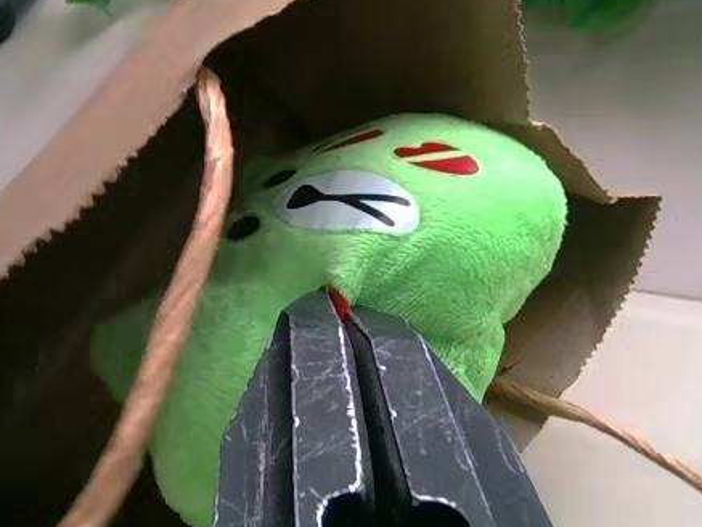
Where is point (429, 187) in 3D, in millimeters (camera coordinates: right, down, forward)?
(14, -14, 119)

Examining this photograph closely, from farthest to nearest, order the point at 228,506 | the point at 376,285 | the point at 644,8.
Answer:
the point at 644,8
the point at 376,285
the point at 228,506

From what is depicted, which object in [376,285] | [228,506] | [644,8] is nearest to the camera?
[228,506]

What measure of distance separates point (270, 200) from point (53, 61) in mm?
472

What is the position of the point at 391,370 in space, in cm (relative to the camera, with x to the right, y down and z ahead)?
(0.5, 1.2, 7.4)

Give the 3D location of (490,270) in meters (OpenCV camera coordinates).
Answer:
(0.025, 0.001, 0.115)

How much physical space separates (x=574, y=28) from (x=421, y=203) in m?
0.23

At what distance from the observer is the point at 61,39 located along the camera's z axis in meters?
0.53

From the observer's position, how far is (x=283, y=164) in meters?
0.14

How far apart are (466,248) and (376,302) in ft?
0.06

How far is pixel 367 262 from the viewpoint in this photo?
10.5cm

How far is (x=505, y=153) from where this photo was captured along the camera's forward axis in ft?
0.43

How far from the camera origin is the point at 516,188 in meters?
0.12

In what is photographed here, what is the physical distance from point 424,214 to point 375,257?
0.01 meters

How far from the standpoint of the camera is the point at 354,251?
0.11 meters

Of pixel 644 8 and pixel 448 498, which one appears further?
pixel 644 8

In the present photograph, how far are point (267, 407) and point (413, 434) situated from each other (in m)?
0.02

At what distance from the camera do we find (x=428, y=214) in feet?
0.37

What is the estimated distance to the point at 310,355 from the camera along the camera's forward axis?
74 mm

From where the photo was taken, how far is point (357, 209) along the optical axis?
11.4cm

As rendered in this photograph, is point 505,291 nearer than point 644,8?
Yes

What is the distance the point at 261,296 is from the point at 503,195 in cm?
4.9

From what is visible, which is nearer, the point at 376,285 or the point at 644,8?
the point at 376,285
